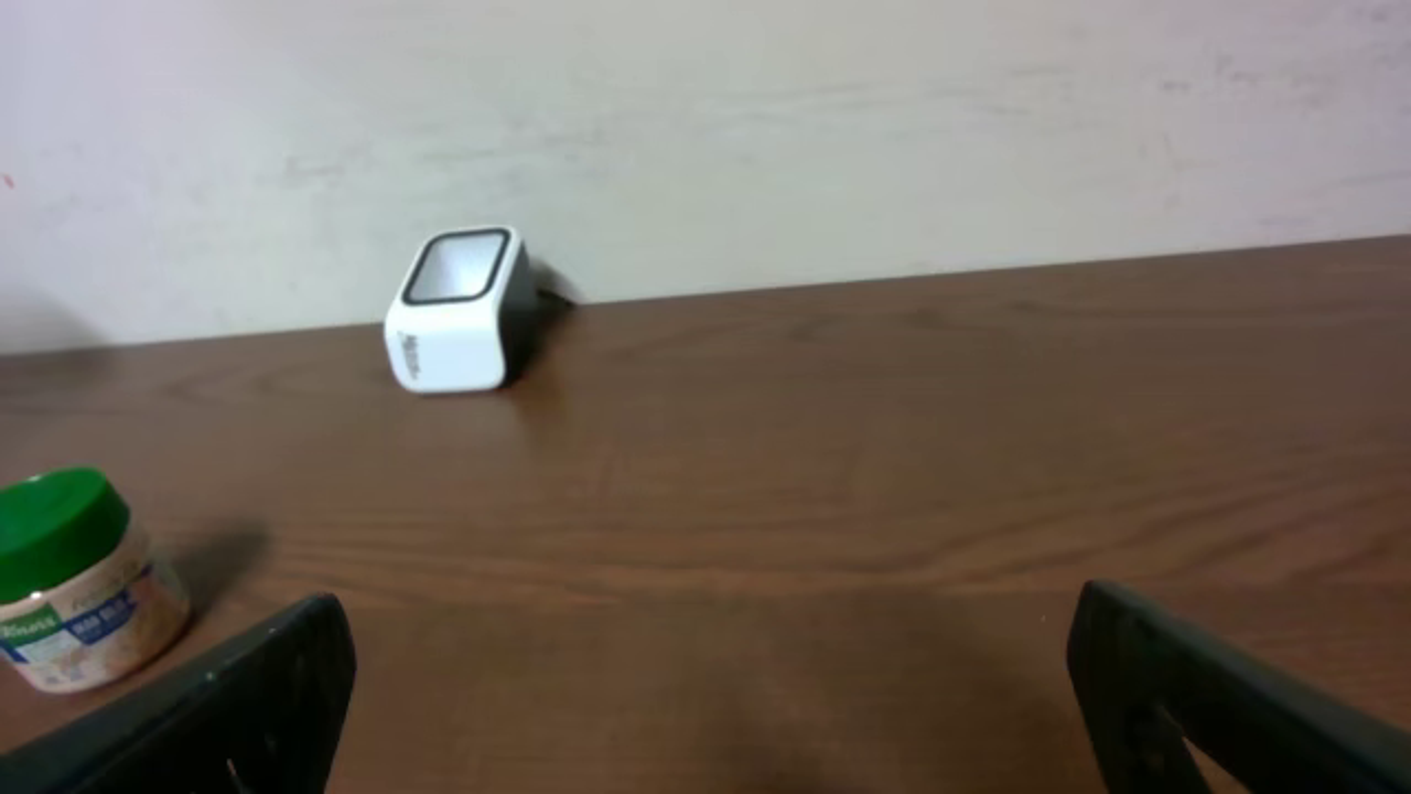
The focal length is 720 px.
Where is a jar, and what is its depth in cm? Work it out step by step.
Position in the image: (95, 605)
Opposite edges: (94, 470), (94, 687)
Size in the image = 687 - 470 = 217 px
Real size ≈ 9.6 cm
Depth = focal length * real size / size in the image = 720 * 9.6 / 217 = 31.9 cm
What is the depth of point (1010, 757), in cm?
24.0
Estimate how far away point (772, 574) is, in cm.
32.6
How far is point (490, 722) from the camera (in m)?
0.281
